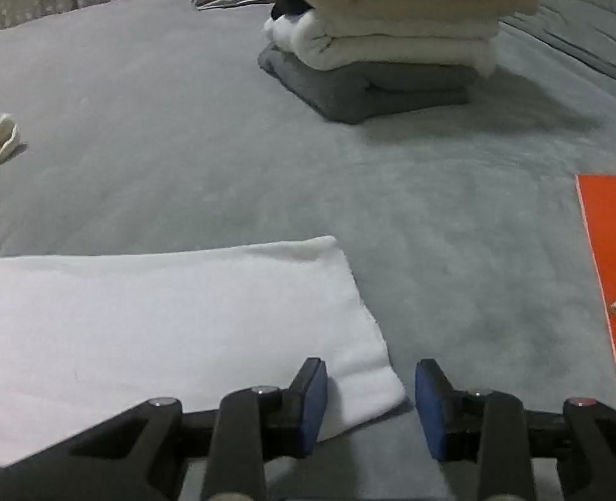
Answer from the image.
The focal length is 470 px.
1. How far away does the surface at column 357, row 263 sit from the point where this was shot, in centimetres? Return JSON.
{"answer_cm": 21.1}
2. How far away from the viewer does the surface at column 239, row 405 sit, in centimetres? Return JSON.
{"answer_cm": 9.7}
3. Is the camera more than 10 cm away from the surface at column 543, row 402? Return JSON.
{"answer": true}
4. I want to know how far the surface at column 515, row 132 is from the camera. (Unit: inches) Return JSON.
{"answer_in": 12.6}
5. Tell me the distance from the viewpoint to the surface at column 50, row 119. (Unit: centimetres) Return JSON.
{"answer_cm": 40.9}
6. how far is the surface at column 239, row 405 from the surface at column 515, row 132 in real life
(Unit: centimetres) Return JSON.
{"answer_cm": 30.4}
